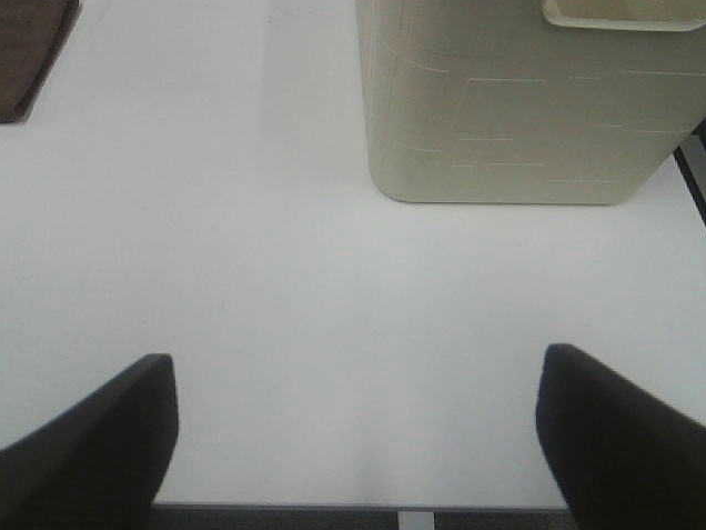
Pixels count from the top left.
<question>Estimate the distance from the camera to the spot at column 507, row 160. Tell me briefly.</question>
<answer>Estimated at 37.8 centimetres.</answer>
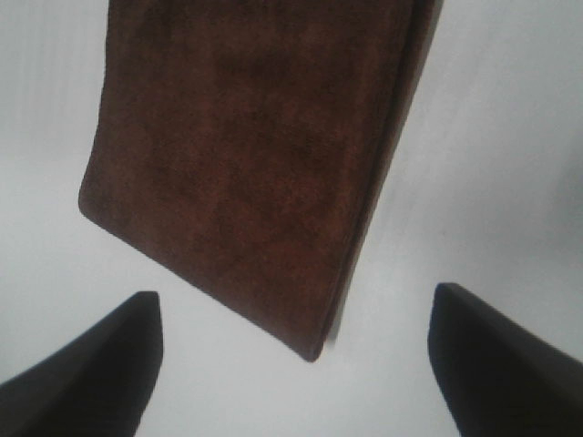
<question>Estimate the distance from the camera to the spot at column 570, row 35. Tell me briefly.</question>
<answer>Estimated at 14.9 centimetres.</answer>
